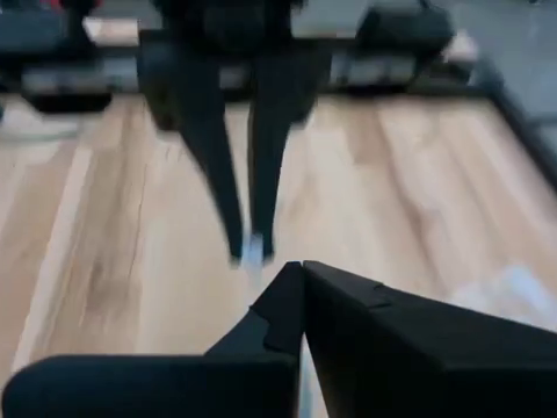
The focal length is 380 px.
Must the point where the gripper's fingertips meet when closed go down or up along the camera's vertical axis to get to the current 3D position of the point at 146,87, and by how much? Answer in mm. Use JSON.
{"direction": "up", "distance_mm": 65}

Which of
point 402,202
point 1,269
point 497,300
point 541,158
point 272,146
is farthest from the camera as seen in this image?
point 541,158

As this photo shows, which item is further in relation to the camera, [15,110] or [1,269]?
[15,110]

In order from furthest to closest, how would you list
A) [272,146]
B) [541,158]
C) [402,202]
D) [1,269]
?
[541,158] → [402,202] → [1,269] → [272,146]

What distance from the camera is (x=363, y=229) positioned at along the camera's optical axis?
0.380 m

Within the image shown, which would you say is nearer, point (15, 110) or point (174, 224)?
point (174, 224)

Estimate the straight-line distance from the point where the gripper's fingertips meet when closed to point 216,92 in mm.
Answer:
78

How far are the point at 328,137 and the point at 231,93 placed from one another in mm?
303

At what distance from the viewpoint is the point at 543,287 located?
0.362m

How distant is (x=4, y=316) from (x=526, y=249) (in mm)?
480

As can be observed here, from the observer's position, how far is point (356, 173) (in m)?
0.427

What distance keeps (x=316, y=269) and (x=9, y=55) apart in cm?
12.9

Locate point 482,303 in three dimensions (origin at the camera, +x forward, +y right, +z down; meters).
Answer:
(0.343, 0.182, 0.085)

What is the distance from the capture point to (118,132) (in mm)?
425

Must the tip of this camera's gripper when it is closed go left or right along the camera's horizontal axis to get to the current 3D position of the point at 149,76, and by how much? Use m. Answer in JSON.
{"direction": "left", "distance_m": 0.054}

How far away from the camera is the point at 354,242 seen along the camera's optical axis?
0.369 m

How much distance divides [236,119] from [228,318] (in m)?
0.249

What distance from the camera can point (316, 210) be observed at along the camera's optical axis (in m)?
0.388

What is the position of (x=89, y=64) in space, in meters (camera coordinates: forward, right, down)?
(0.154, -0.079, -0.060)

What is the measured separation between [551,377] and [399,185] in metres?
0.404

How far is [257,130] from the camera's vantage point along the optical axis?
0.488ft

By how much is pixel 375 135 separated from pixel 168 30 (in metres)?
0.362

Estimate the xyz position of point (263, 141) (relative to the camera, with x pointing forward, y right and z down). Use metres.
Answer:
(0.149, -0.006, -0.027)

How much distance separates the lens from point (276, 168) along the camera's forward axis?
0.149 metres

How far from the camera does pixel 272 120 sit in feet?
0.490

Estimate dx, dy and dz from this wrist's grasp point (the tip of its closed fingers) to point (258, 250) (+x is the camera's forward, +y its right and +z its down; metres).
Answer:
(0.037, -0.015, -0.003)
